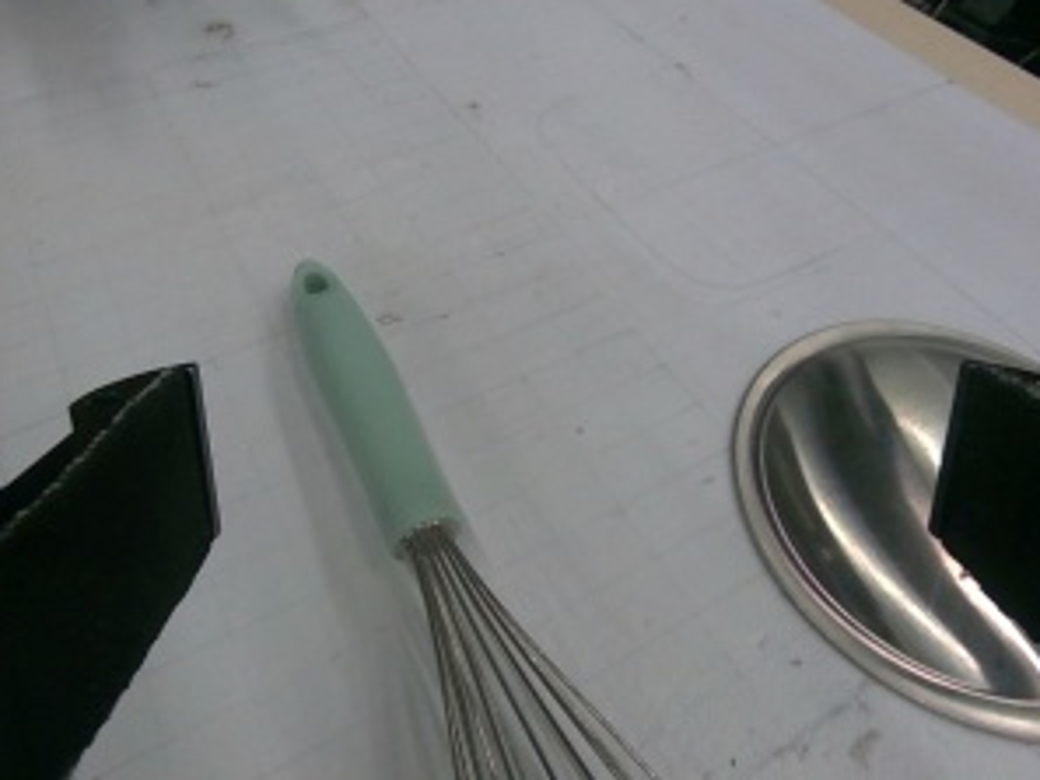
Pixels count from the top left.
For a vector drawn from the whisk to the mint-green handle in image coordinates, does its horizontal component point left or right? Left.
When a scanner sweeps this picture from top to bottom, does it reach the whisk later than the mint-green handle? Yes.
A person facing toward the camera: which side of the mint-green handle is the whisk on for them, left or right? Left.
